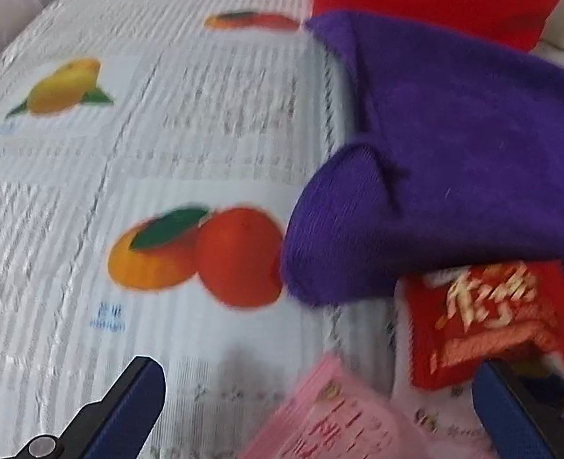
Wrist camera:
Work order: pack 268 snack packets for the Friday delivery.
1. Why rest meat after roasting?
To help it keep its juices
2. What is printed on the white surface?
Colourful fruit with green leaves
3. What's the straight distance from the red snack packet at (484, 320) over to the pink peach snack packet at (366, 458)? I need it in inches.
2.6 inches
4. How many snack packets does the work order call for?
The work order calls for 268 snack packets.
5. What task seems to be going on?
Possibly picking up or sorting items on a table
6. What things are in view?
Purple cloth, red packet, pink packet, printed tablecloth, gripper fingers
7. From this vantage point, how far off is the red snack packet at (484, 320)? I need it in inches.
5.2 inches
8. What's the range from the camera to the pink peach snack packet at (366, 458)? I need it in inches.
4.5 inches
